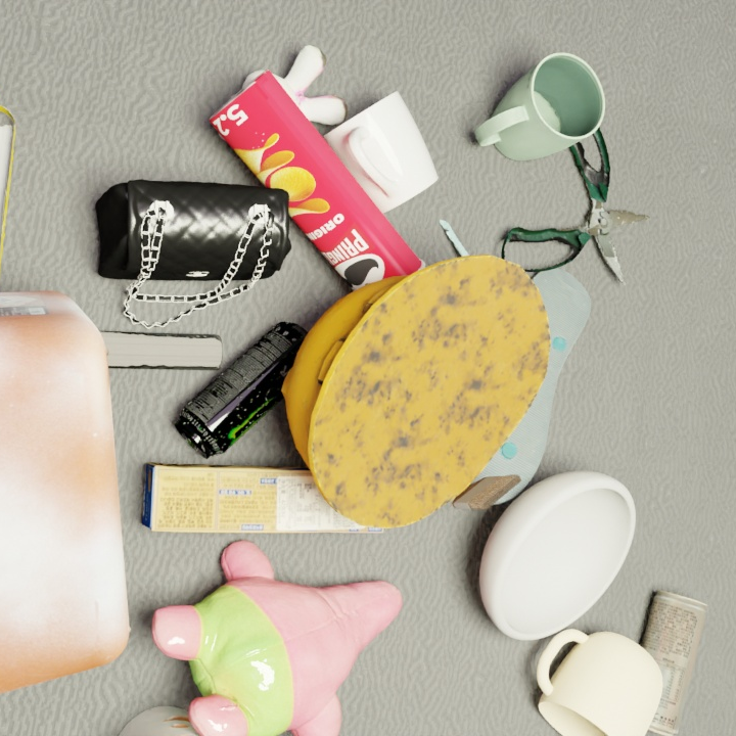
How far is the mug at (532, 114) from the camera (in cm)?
92.3
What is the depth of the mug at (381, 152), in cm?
85.9
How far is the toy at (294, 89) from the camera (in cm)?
86.1
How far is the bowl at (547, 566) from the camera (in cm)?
88.9
